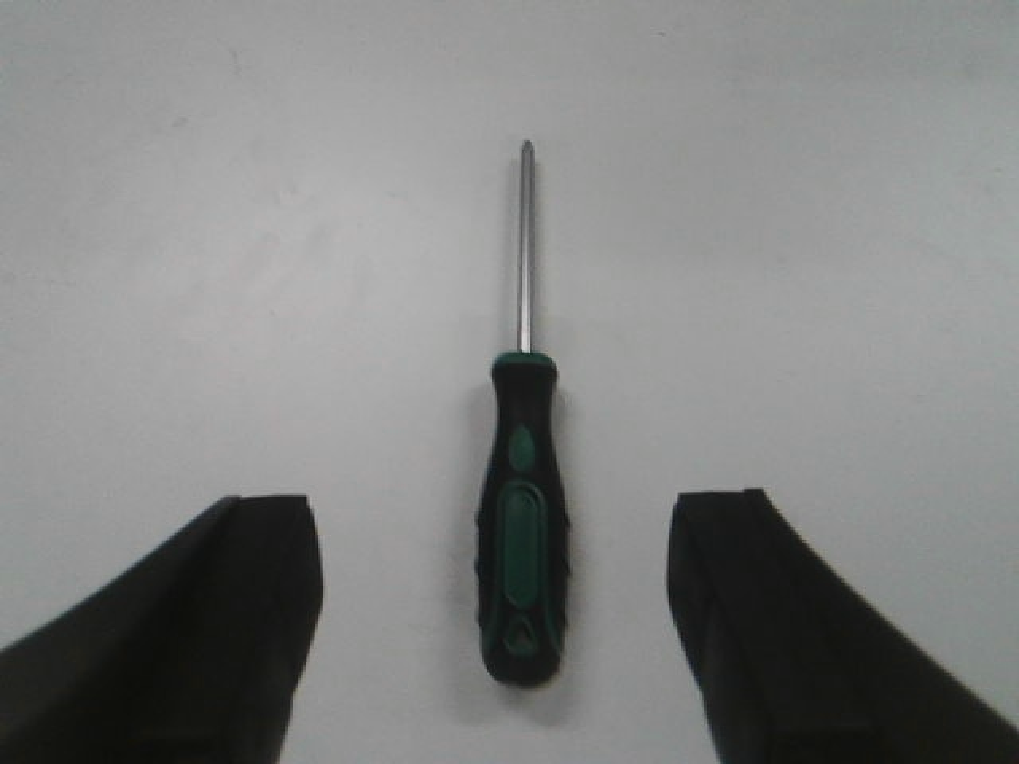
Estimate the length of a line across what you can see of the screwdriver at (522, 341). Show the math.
True span ~ 21.2 cm
Edge pixels: (522, 145), (522, 685)
Apparent span = 685 - 145 = 540 px
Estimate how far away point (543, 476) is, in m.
0.264
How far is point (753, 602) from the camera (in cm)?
8.8
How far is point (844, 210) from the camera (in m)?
0.322
